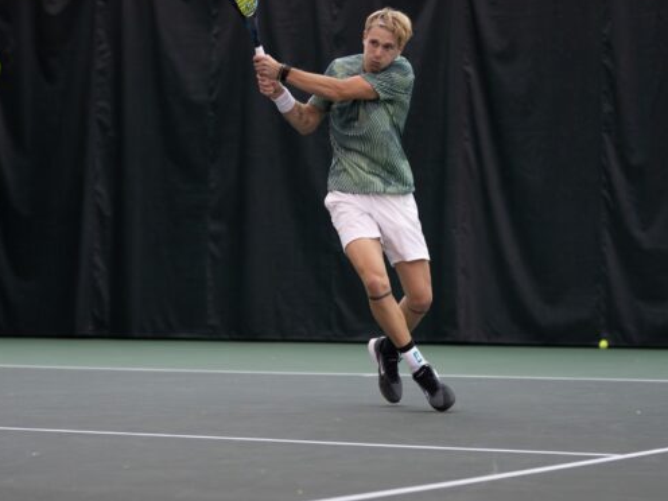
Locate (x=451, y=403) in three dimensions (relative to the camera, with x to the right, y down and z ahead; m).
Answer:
(0.46, 0.60, 6.18)

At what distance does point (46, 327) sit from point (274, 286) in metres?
2.15

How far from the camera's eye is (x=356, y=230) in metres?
6.37

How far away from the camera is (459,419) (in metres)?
5.92

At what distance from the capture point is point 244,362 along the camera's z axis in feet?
31.5

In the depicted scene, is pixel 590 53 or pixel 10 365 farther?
pixel 590 53

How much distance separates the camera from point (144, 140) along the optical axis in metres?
12.5

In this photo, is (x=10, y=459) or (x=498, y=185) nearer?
(x=10, y=459)

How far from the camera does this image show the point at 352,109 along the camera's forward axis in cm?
649

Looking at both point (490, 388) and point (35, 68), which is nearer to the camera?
point (490, 388)

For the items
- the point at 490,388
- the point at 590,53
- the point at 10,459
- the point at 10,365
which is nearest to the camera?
the point at 10,459

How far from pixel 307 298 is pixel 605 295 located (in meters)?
2.30

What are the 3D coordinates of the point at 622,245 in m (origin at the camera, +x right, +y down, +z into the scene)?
(2.01, -0.03, 10.88)

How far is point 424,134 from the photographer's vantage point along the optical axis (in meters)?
11.5

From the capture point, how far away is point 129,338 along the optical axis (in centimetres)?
1255

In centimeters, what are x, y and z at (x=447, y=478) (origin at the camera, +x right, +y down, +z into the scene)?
(30, 61, 419)

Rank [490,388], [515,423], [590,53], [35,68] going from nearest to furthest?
[515,423]
[490,388]
[590,53]
[35,68]

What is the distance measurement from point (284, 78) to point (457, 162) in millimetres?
5240

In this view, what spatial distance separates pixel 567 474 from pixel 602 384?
11.5 feet

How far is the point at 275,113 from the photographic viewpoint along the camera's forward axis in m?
12.0

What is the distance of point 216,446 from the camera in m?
4.98

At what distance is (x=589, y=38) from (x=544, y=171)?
0.99 metres

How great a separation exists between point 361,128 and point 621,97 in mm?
4851
